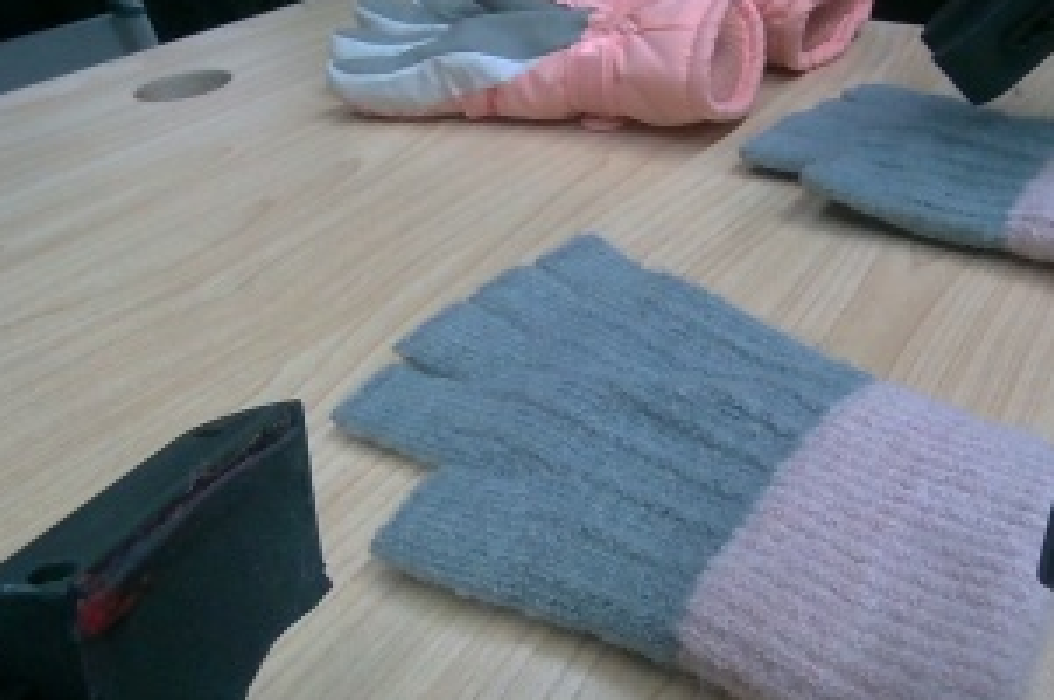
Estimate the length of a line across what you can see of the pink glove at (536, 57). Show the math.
Physical size ≈ 19.6 cm
Opposite edges: (334, 57), (761, 57)
Size in pixels = 761 - 334 = 427 px
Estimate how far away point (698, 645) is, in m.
0.13
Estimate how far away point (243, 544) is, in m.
0.08
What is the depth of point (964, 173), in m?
0.25
